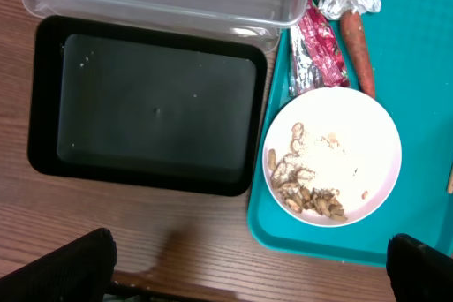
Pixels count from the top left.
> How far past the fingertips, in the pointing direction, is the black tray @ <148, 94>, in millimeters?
Approx. 294 mm
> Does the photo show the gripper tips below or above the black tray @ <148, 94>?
Below
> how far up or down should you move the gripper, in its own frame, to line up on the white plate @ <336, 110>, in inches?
2 in down
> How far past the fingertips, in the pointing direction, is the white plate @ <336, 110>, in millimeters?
Approx. 293 mm
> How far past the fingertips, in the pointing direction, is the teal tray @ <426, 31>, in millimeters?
Approx. 348 mm
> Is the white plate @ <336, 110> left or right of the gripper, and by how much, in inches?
4 in right
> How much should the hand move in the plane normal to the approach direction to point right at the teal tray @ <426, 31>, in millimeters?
239 mm right, then 39 mm up
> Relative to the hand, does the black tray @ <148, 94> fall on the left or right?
Left
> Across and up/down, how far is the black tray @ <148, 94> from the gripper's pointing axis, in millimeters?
136 mm left, then 35 mm down
